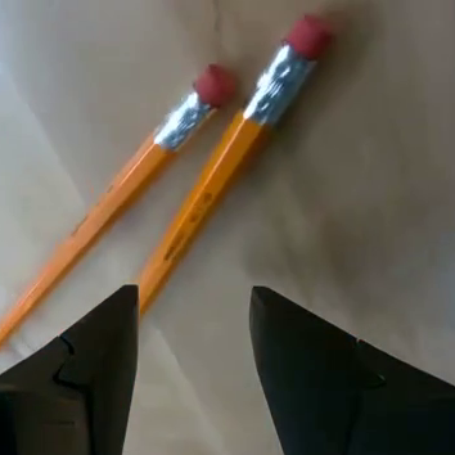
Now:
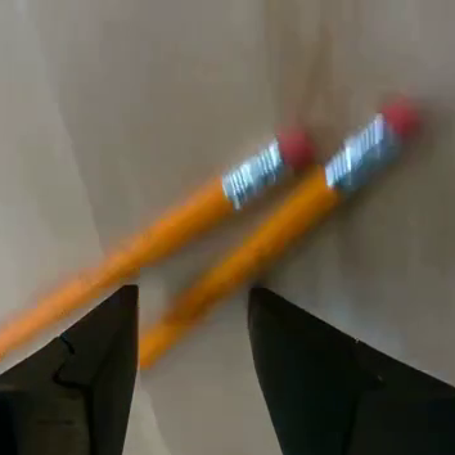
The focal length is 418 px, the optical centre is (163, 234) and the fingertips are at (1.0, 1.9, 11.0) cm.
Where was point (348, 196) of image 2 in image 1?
[272, 125]
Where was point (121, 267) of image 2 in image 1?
[101, 226]
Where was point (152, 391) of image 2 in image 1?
[164, 327]
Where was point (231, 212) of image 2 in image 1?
[174, 158]
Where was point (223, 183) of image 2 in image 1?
[159, 133]
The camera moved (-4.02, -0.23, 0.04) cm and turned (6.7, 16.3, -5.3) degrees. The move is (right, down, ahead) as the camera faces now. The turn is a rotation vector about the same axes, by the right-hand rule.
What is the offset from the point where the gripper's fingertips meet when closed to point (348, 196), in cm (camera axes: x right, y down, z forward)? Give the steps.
Match in image 1: (272, 125)
Lens distortion: small
Without the rotation = (272, 125) rotated by (-6.7, -16.3, 5.3) degrees = (157, 183)
Disparity in x = 157 − 348 = -191 px
Pixels from centre = 157 − 163 = -6 px
Depth = (focal length × move right − pixels from centre × move ahead) / disparity = (418 × (-4.02) − (-6) × 0.04) / (-191) = (-1680.36 − (-0.24)) / (-191) = -1680.12 / (-191) = 8.8 cm
Right of the camera = (x − centre x) × depth / focal length = (348 − 163) × 8.8 / 418 = 3.9 cm
Down from the camera = (y − centre y) × depth / focal length = (196 − 234) × 8.8 / 418 = -0.8 cm
From the fingertips = (right, down, depth) − fingertips = (3.9, -0.8, 8.8) − (1.0, 1.9, 11.0) = (2.9, -2.7, -2.2) cm
If I closed now, would that point be between the fingertips? no
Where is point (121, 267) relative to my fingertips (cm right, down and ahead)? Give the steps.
Match in image 1: (101, 226)
Lens distortion: small
Without the rotation = (101, 226) rotated by (-6.7, -16.3, 5.3) degrees = (-31, 265)
Disparity in x = -31 − 121 = -152 px
Pixels from centre = -31 − 163 = -194 px
Depth = (focal length × move right − pixels from centre × move ahead) / disparity = (418 × (-4.02) − (-194) × 0.04) / (-152) = (-1680.36 − (-7.76)) / (-152) = -1672.6 / (-152) = 11.0 cm
Right of the camera = (x − centre x) × depth / focal length = (121 − 163) × 11.0 / 418 = -1.1 cm
Down from the camera = (y − centre y) × depth / focal length = (267 − 234) × 11.0 / 418 = 0.9 cm
From the fingertips = (right, down, depth) − fingertips = (-1.1, 0.9, 11.0) − (1.0, 1.9, 11.0) = (-2.1, -1.0, 0.0) cm
If I closed now, would that point be between the fingertips? maybe
